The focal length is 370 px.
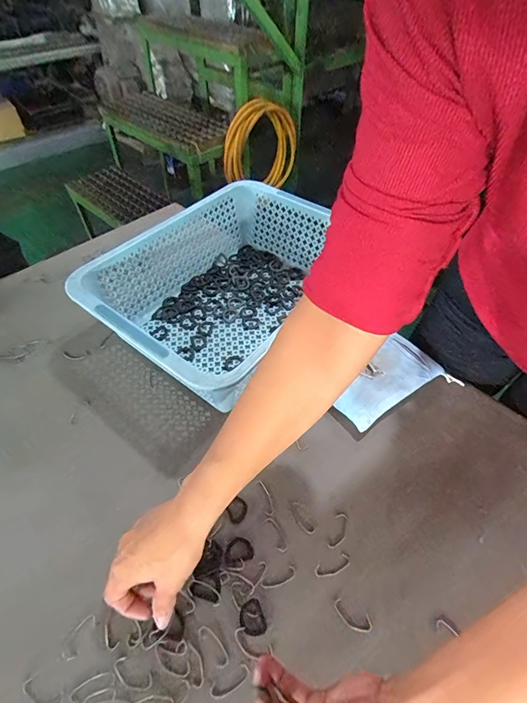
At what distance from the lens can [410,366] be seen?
51.3 cm

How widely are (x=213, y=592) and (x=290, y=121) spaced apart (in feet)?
5.763

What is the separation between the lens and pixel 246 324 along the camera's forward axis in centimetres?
60.2

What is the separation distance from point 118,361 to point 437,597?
1.625 feet

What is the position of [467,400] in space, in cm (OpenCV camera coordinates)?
(28.8, 6.9, 51.7)

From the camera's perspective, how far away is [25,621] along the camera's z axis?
0.352m

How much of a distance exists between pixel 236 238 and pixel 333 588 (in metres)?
0.593

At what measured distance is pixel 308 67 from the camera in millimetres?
1514

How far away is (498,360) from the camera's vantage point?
0.560m

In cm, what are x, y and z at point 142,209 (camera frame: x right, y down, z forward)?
(-54.7, -64.3, 165.8)

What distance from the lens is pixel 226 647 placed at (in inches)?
13.26

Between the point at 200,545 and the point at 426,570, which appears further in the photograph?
the point at 426,570

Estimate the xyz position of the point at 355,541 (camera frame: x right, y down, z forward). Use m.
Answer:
(0.100, 0.206, 0.397)

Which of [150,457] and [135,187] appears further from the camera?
[135,187]

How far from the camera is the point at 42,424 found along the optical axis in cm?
49.1

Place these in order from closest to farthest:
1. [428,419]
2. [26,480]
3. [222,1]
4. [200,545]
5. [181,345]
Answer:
1. [200,545]
2. [26,480]
3. [428,419]
4. [181,345]
5. [222,1]

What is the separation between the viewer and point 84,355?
0.559 metres

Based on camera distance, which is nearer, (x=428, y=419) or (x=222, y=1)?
(x=428, y=419)

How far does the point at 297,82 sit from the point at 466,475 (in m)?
1.668

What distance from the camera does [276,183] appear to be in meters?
1.661

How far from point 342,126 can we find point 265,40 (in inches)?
22.41

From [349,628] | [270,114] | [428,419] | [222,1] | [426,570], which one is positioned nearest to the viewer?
[349,628]

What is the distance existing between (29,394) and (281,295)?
0.417m
